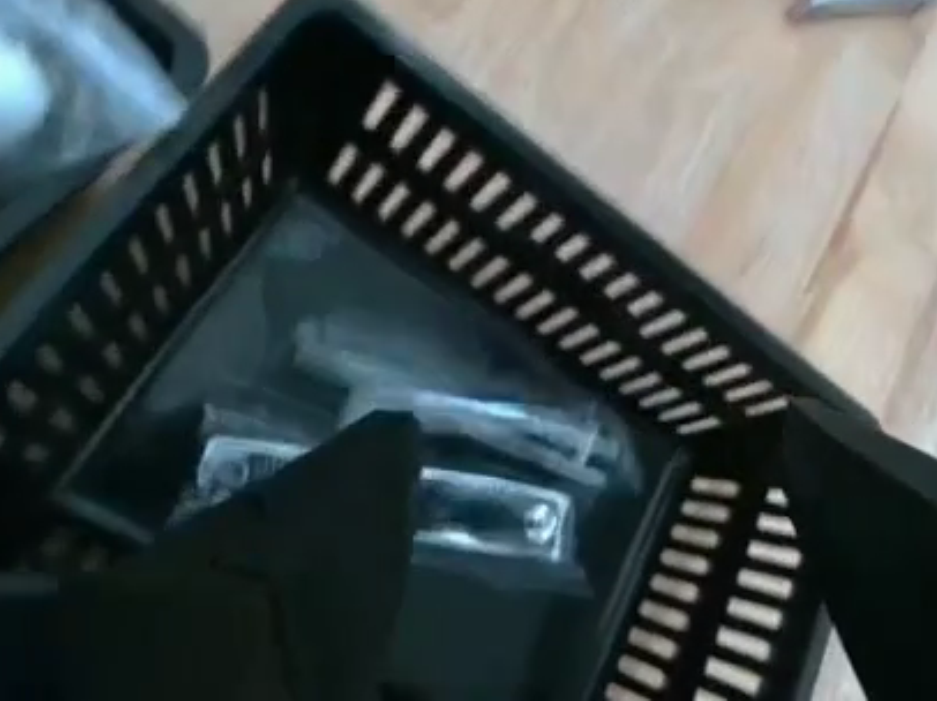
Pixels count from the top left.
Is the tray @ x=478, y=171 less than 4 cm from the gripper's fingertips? no
